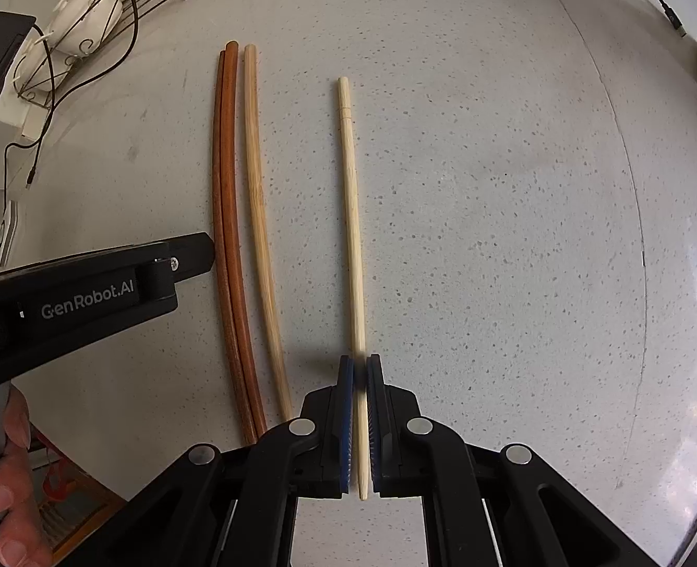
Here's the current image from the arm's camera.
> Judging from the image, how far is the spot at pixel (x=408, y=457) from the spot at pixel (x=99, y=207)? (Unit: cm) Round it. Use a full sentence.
The 3D distance between the spot at pixel (x=408, y=457) and the spot at pixel (x=99, y=207) comes to 29 centimeters.
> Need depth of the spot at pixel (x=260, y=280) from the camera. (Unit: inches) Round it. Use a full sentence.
The camera sees the spot at pixel (x=260, y=280) at a depth of 7 inches.
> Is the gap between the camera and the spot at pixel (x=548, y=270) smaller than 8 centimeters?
No
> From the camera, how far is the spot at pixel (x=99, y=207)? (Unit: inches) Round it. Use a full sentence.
The spot at pixel (x=99, y=207) lies at roughly 8 inches from the camera.
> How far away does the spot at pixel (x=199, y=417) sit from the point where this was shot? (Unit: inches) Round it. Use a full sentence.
Measured from the camera, the spot at pixel (x=199, y=417) is 7 inches away.
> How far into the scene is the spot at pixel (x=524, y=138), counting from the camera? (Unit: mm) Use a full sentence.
The distance from the camera to the spot at pixel (x=524, y=138) is 141 millimeters.
